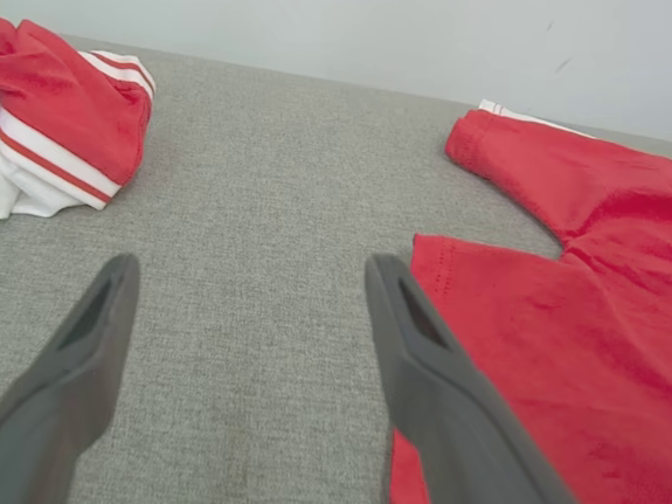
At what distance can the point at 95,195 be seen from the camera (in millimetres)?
233

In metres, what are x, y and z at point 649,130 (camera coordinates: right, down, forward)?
(0.335, -0.133, 0.670)

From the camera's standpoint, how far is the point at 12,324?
191 mm

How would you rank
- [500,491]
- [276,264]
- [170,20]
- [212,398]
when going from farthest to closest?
[170,20] > [276,264] > [212,398] > [500,491]

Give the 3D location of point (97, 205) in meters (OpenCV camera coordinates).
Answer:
(-0.103, -0.020, 0.236)

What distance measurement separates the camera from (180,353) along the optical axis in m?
0.202

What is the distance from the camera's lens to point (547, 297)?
0.846 feet

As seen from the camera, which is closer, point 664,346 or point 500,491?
point 500,491

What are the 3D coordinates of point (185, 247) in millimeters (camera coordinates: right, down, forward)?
(-64, -2, 237)

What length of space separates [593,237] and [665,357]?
6.5cm

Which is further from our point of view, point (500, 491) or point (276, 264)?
point (276, 264)

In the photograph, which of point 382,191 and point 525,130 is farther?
point 525,130

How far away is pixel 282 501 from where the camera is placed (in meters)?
0.179

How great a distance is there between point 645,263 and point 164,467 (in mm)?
241

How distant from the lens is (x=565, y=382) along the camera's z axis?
0.237 meters

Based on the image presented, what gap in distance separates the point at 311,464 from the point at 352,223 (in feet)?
0.394

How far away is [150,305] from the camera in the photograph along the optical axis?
21.1 cm

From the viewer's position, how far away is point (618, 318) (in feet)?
0.861

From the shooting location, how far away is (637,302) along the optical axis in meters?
0.284

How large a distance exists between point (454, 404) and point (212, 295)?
0.517 feet

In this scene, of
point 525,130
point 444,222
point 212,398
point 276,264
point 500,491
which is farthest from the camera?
point 525,130

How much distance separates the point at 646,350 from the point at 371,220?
124 millimetres

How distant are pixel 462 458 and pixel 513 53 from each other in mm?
591
